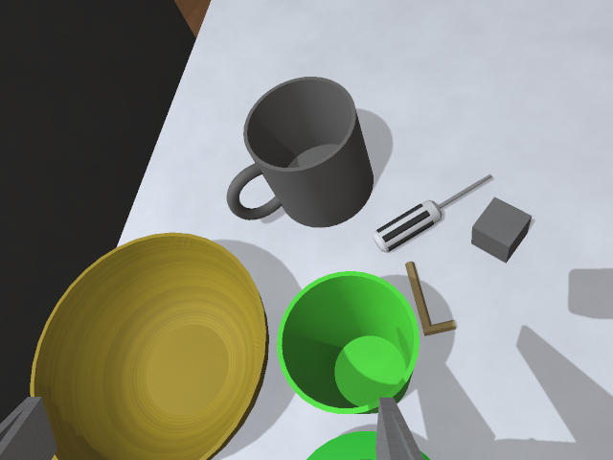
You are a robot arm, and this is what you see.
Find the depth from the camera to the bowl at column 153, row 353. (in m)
The camera is 0.424 m from the bowl at column 153, row 353.
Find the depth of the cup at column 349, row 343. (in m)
The camera is 0.386 m from the cup at column 349, row 343.
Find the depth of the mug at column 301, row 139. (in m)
The camera is 0.461 m from the mug at column 301, row 139.
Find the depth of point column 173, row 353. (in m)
The camera is 0.420 m from point column 173, row 353.
